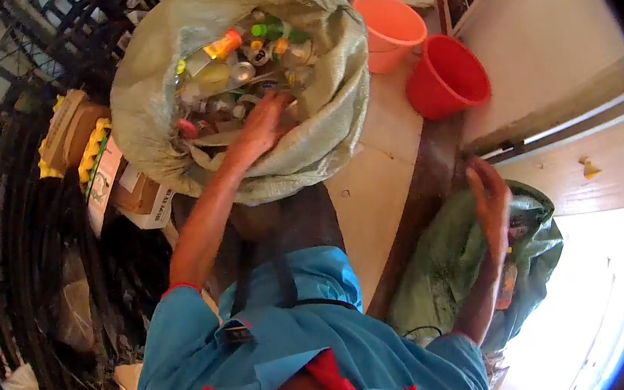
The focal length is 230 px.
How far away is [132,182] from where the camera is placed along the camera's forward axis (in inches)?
21.19

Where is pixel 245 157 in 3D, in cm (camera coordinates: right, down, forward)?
(-10.3, -5.9, 35.1)

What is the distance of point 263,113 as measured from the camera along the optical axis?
0.359 metres

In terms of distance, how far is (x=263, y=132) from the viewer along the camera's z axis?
0.355 m

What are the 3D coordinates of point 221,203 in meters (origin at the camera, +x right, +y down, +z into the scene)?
(-0.141, 0.013, 0.345)

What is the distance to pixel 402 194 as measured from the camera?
2.828ft

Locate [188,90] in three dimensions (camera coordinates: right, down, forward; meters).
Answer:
(-0.314, -0.268, 0.497)

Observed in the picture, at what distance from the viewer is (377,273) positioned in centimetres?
79.7

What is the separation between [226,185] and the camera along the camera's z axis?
347 millimetres

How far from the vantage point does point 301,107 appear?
391 mm

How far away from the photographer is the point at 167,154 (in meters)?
0.385

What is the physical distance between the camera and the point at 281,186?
471 millimetres

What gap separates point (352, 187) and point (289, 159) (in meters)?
0.494
